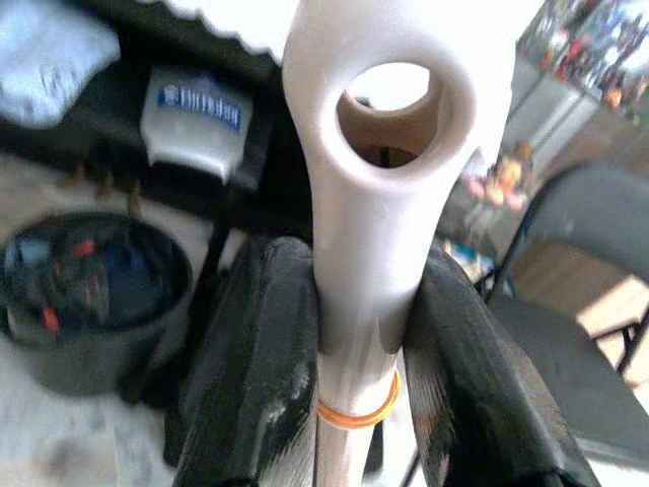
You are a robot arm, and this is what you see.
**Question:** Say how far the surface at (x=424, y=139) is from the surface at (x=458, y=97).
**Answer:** Roughly 10 millimeters in a straight line.

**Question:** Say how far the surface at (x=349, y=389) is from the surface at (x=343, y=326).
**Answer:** Roughly 27 millimeters in a straight line.

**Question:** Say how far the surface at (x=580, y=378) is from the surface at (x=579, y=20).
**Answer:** Roughly 849 millimeters in a straight line.

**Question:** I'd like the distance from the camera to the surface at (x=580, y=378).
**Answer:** Its depth is about 827 millimeters.

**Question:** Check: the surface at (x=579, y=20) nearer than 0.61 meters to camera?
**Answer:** no

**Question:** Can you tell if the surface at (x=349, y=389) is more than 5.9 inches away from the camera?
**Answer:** no

